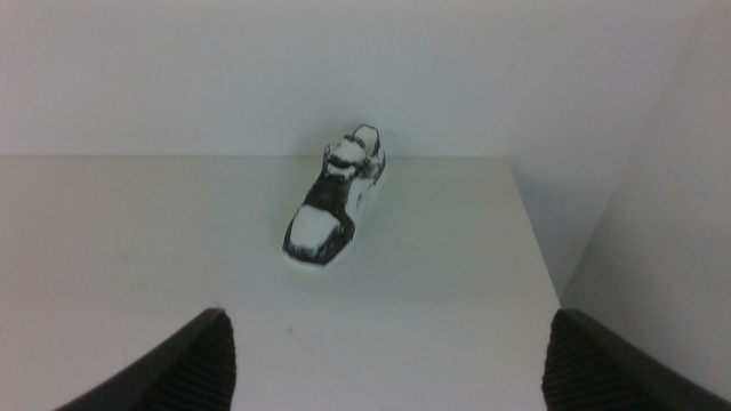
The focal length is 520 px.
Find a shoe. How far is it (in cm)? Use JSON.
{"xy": [321, 230], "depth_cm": 45.1}
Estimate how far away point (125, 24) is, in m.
0.469
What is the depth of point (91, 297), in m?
0.448
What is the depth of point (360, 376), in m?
0.401
